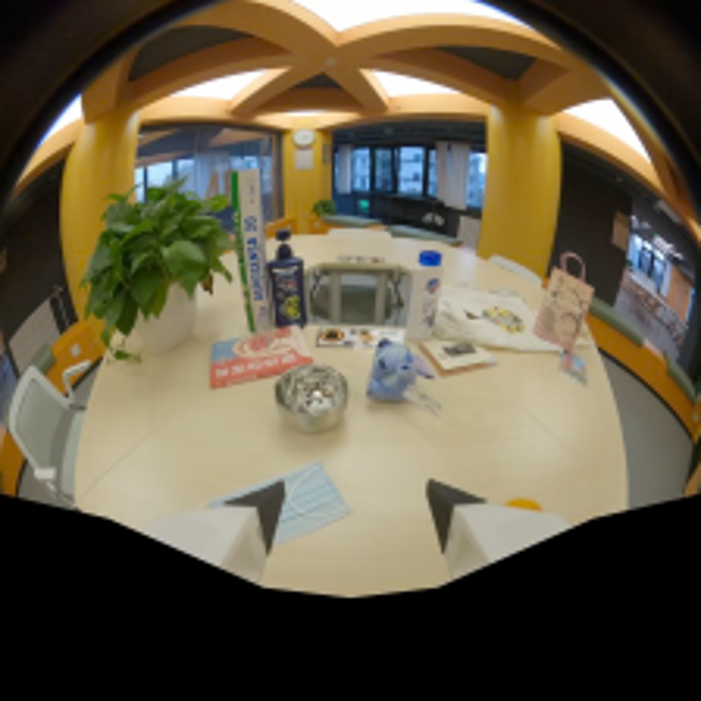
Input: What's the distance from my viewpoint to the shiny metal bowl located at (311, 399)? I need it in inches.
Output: 16.6
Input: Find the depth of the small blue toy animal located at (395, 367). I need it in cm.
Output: 42.4
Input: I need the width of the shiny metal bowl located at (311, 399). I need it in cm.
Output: 10.6
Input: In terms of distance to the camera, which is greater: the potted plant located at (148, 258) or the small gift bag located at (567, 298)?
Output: small gift bag
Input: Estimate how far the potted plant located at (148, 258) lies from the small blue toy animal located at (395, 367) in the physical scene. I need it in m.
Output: 0.467
